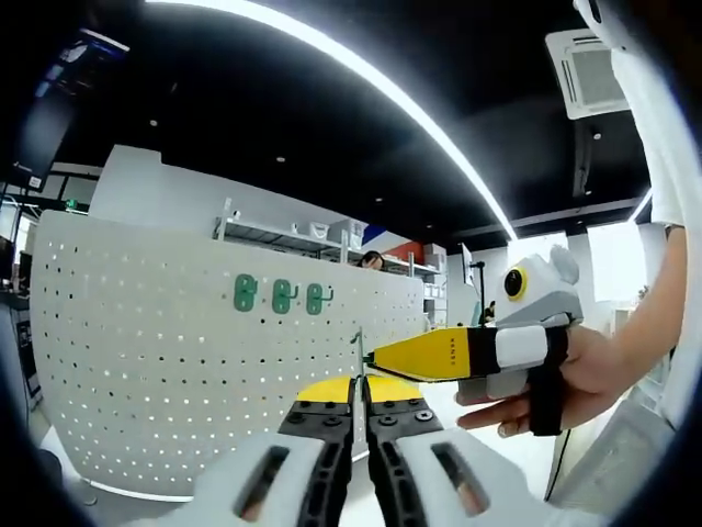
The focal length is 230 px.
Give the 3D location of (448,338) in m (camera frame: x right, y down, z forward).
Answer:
(0.046, 0.034, 0.103)

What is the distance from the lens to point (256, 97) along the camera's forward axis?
61.60 inches

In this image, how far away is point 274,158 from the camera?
2424 millimetres

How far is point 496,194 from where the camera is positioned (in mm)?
3329

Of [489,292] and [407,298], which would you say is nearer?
[407,298]

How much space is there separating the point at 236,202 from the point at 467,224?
4330 mm

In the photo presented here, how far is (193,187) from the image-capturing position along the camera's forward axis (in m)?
2.176

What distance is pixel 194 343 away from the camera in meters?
0.204

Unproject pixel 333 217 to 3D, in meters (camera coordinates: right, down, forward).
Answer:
(-0.319, -0.800, 3.643)

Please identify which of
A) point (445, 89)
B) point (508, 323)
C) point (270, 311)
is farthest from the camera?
point (445, 89)

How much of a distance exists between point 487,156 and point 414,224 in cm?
207.0

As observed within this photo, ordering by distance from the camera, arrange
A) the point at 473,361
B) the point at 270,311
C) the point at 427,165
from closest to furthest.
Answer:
the point at 473,361 < the point at 270,311 < the point at 427,165

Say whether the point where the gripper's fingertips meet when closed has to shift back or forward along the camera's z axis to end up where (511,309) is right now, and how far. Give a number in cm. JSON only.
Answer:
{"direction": "forward", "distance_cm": 3.3}

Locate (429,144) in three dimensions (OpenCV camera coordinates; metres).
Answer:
(0.886, -1.452, 2.350)

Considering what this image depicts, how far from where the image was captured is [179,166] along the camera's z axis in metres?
2.067

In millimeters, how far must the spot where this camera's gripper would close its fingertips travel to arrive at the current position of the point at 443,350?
52

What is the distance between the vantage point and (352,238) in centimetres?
309.0

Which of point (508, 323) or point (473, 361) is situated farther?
point (508, 323)

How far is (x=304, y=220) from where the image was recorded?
3.250 m

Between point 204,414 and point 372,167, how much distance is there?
2.996m

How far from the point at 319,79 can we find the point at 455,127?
155.6 cm

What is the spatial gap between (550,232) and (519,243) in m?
0.963

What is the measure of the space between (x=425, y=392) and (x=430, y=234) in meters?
4.483

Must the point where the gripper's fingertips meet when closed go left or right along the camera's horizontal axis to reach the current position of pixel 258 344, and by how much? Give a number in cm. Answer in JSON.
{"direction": "left", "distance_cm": 11.5}

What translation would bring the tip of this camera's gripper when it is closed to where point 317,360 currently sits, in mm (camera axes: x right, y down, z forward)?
(-50, 82, 189)

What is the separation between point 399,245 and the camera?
4.717 metres

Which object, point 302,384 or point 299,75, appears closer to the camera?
point 302,384
